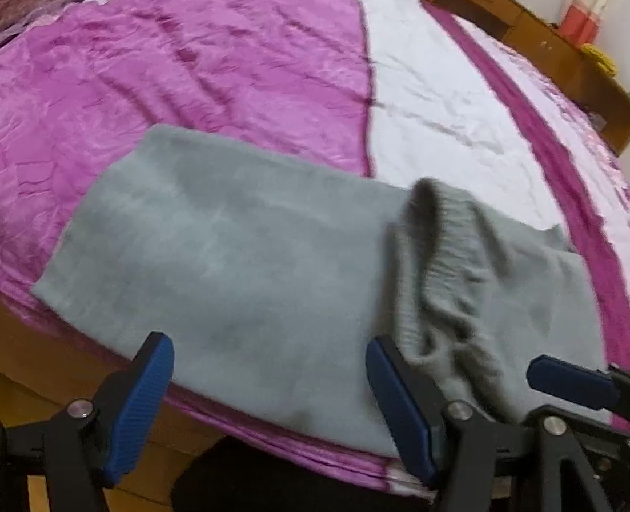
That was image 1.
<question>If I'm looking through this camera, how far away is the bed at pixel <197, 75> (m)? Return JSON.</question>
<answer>{"estimate_m": 0.271}</answer>
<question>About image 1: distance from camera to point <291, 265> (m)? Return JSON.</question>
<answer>{"estimate_m": 0.178}</answer>
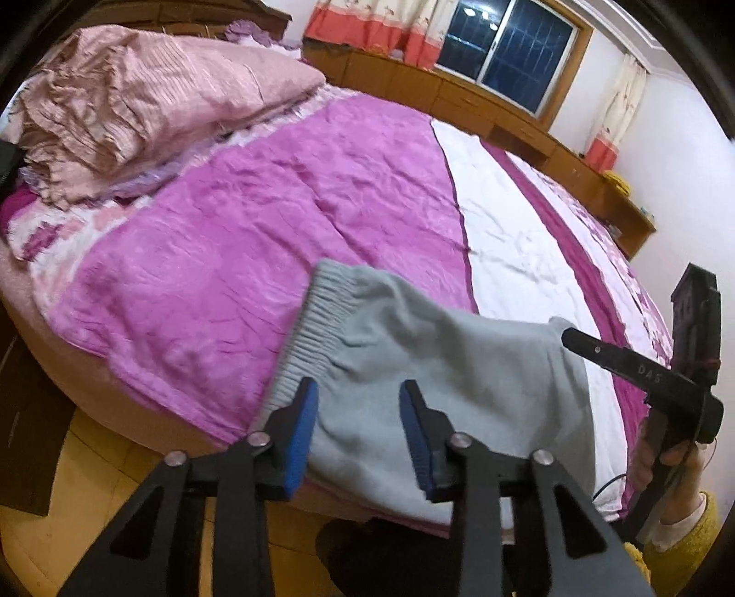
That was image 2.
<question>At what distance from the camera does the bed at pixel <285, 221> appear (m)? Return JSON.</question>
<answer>{"estimate_m": 0.285}</answer>
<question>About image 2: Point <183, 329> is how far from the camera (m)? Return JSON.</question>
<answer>{"estimate_m": 0.167}</answer>
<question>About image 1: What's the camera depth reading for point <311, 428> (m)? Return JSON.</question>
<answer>{"estimate_m": 0.145}</answer>
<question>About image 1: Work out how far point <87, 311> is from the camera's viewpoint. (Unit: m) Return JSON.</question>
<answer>{"estimate_m": 0.134}</answer>
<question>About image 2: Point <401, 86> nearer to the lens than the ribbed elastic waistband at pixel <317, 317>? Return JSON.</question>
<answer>{"estimate": false}</answer>
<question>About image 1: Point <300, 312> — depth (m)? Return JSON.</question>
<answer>{"estimate_m": 0.167}</answer>
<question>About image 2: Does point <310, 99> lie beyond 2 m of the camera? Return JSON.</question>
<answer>{"estimate": false}</answer>
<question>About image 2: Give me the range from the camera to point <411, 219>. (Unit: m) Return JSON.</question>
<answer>{"estimate_m": 0.375}</answer>
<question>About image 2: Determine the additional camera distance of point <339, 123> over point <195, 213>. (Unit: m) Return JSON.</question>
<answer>{"estimate_m": 0.357}</answer>
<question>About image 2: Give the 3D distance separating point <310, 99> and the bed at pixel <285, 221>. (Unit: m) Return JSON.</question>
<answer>{"estimate_m": 0.752}</answer>
